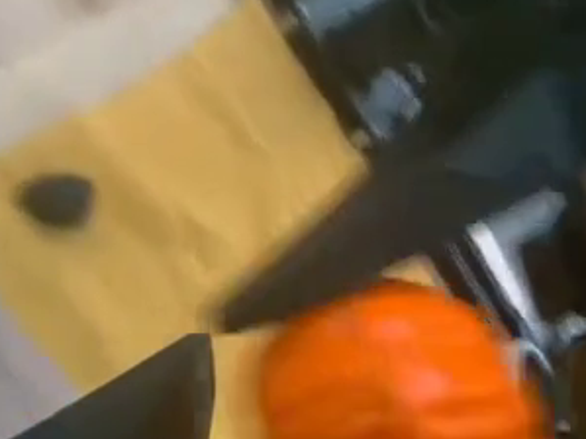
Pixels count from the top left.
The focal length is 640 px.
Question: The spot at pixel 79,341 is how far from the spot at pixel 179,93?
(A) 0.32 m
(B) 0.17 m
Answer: B

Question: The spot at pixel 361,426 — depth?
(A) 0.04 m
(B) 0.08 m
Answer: B

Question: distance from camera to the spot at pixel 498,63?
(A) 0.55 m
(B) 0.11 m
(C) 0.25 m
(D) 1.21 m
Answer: B

